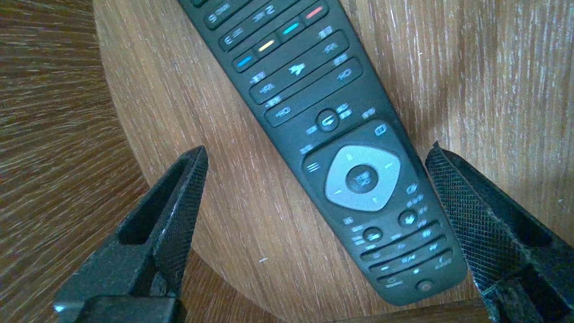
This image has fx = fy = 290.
Could you estimate how far the point at (213, 158) is from the camera? I need it in m. Round it. Answer: Depth: 0.15 m.
Could you estimate how far the point at (401, 135) is from the camera? I need it in m. Round it. Answer: Depth: 0.11 m.
Could you estimate how far the point at (284, 235) is from the camera? I need it in m. Round it. Answer: Depth: 0.16 m.
Could you estimate how far the point at (21, 26) is from the camera? I need it in m. Round it. Answer: Depth: 0.10 m.
Could you estimate how far the point at (378, 235) is from the camera? I need it in m. Round it. Answer: Depth: 0.13 m.
Could you estimate how far the point at (158, 84) is from the camera? I need it in m. Round it. Answer: Depth: 0.14 m.
Give an estimate of the distance between the point at (284, 235) and the point at (21, 26). I need it in m. Round it. Answer: They're about 0.14 m apart.
